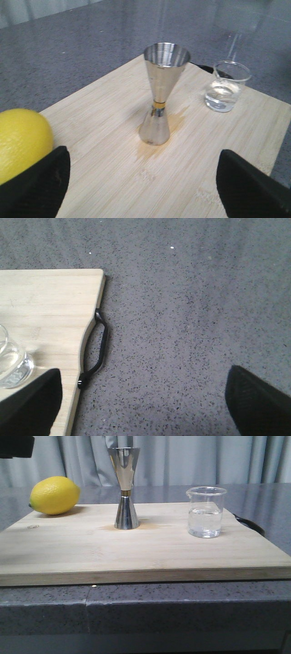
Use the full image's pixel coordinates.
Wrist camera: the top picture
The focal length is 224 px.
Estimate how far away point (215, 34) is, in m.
0.590
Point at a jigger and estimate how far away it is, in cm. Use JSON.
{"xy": [160, 93], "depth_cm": 23.5}
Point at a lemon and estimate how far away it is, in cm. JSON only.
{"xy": [20, 141], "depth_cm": 19.6}
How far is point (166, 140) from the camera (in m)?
0.281
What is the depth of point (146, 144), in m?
0.277
